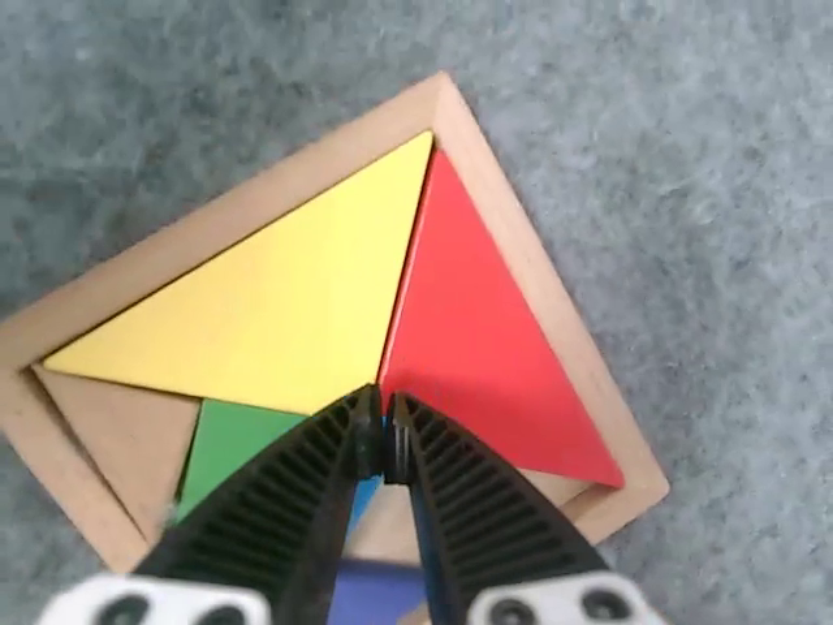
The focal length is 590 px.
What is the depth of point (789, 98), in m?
0.159
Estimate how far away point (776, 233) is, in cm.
16.2
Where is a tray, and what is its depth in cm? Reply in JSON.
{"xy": [521, 261], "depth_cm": 14.1}
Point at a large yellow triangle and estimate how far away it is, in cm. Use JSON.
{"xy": [275, 314], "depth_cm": 13.1}
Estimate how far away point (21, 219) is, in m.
0.127
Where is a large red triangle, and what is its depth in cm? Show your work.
Location: (482, 378)
Edges: (398, 391), (533, 316)
Apparent span = sqrt((533 - 398)^2 + (391 - 316)^2) = 154 px
True span ≈ 3.7 cm
Distance from the camera = focal length * true span / apparent span = 590 * 3.7 / 154 = 14.2 cm
